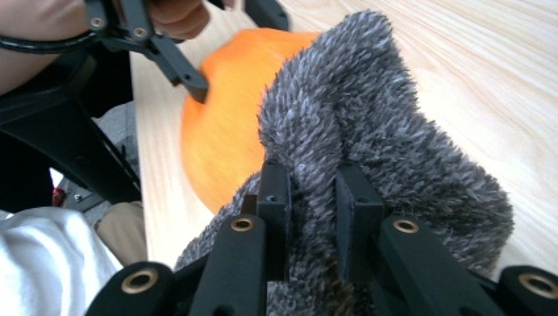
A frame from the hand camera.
Question: depth from camera for point <396, 166>
Reply in plain English.
Answer: The camera is 91 millimetres from point <396, 166>.

Question: How far off is point <224, 138> from whoever took this picture? Reply in plain English.
Answer: Point <224, 138> sits about 144 millimetres away.

Question: Camera-wise, point <50, 300> or point <396, 240>, which is closer? Reply in plain English.
Answer: Point <396, 240> is closer.

